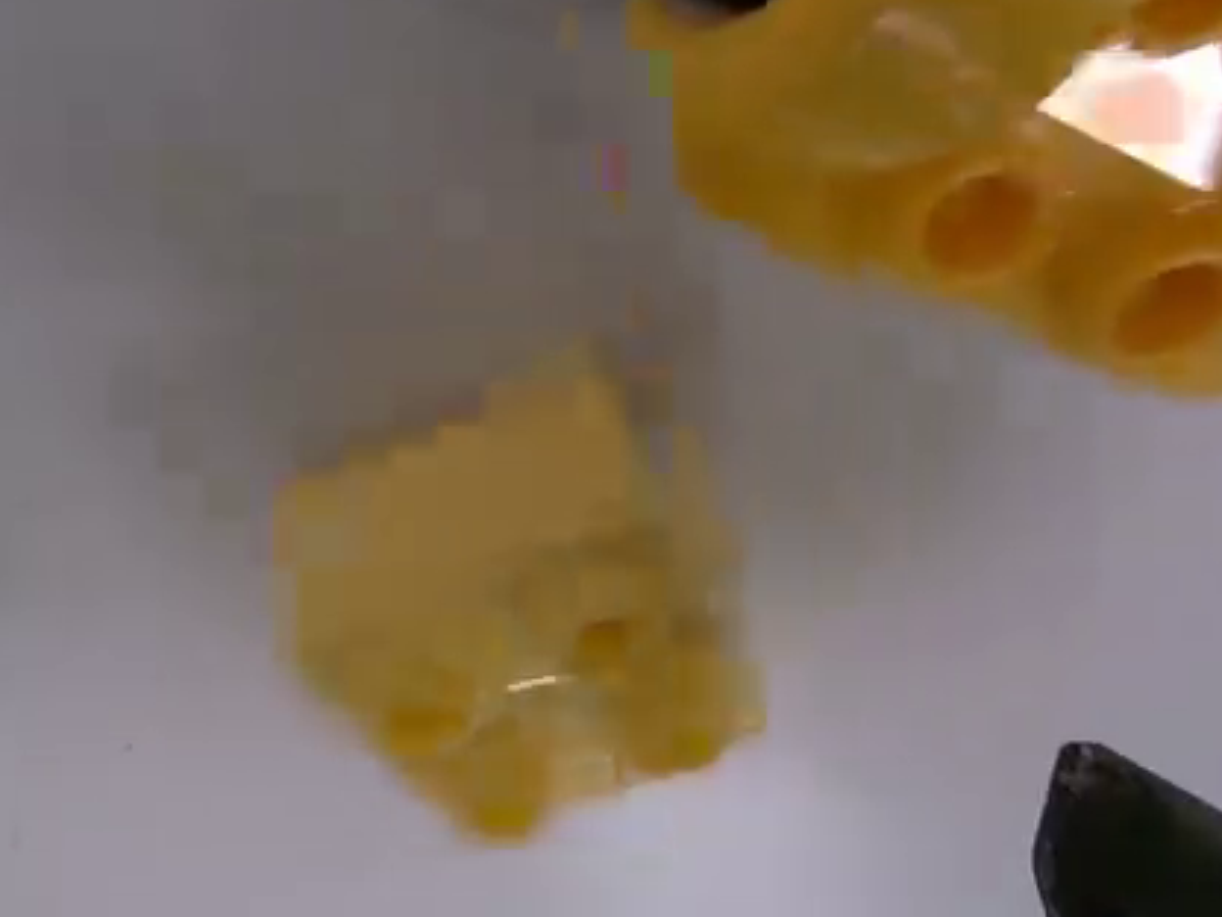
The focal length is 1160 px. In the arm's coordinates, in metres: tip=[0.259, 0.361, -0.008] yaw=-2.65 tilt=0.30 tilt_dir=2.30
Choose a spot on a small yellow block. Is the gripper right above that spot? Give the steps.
Small yellow block: pixel (500, 598)
Where the gripper would land: (490, 742)
Gap right in the picture ≈ 0.001 m
Gap up in the picture ≈ 0.013 m
Picture right, in the arm's axes = (cos(yaw), sin(yaw)) = (cos(-2.65), sin(-2.65)) = (-0.882, -0.472)
Picture up, in the arm's axes = (-sin(yaw), cos(yaw)) = (0.472, -0.882)
Move = gap right * picture right + gap up * picture up = 0.001 * (-0.882, -0.472) + 0.013 * (0.472, -0.882) = (0.005, -0.012) m
Target = tip + move = (0.259, 0.361) + (0.005, -0.012) = (0.264, 0.349) m
Length of the move = sqrt(0.005^2 + (-0.012)^2) = 0.013 m
Lined up (within 0.02 m)? 0.013 < 0.02, so yes
